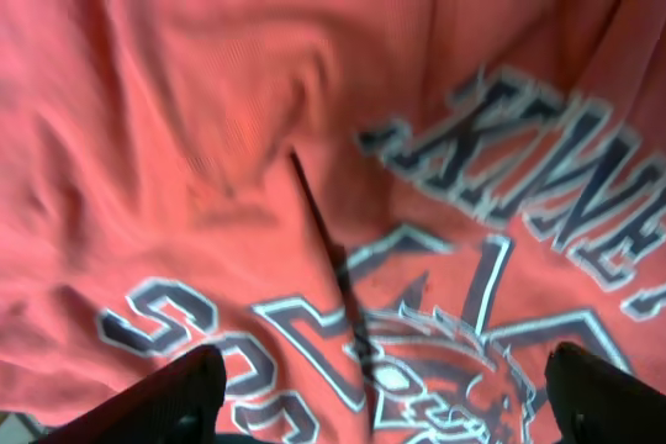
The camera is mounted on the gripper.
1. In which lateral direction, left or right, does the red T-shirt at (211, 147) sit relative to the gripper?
Left
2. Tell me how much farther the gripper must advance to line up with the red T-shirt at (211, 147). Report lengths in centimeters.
3.2 centimetres
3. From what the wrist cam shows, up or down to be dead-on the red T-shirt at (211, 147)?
Up
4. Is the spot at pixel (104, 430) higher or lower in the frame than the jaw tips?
Lower
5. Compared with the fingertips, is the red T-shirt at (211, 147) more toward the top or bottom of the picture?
Top
